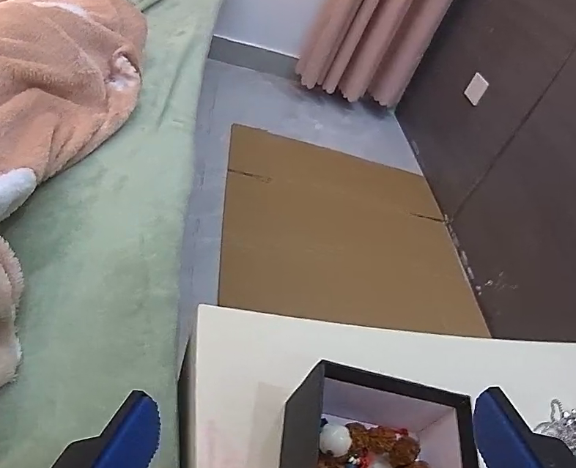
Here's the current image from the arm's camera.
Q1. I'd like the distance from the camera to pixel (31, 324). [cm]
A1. About 25.3 cm from the camera.

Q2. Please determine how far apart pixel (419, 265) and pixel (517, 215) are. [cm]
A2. Roughly 29.9 cm.

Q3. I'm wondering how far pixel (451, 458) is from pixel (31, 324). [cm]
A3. About 28.0 cm, straight-line.

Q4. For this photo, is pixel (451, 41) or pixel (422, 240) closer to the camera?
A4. Pixel (422, 240) is nearer.

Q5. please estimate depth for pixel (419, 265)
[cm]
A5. 117.8 cm.

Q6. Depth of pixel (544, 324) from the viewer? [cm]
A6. The depth is 90.4 cm.

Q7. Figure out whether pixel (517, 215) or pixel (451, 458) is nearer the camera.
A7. Pixel (451, 458), I think.

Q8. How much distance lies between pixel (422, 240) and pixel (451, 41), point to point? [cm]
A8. Around 81.6 cm, point to point.

